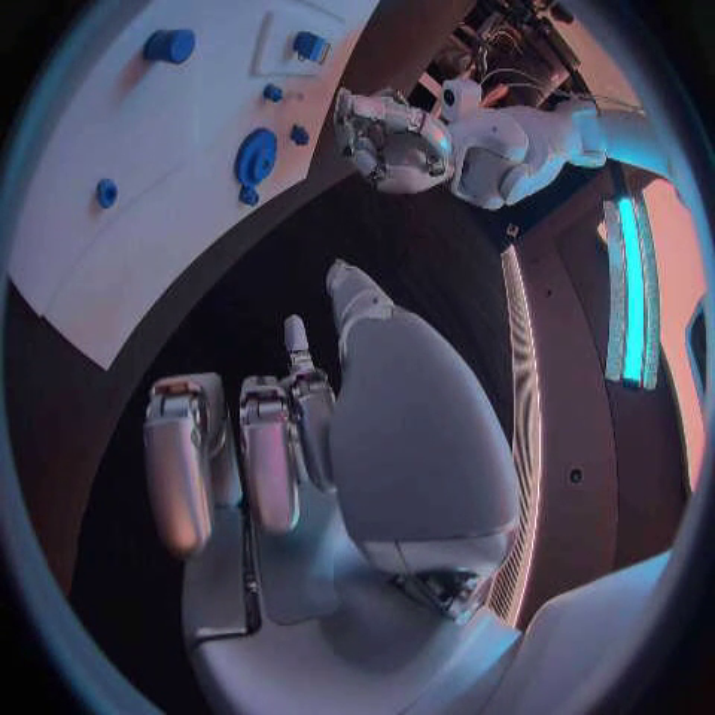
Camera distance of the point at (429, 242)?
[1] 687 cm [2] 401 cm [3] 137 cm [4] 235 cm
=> 3
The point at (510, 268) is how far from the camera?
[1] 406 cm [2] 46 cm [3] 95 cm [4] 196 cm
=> 4
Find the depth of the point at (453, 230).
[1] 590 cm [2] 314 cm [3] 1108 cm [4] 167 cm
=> 4
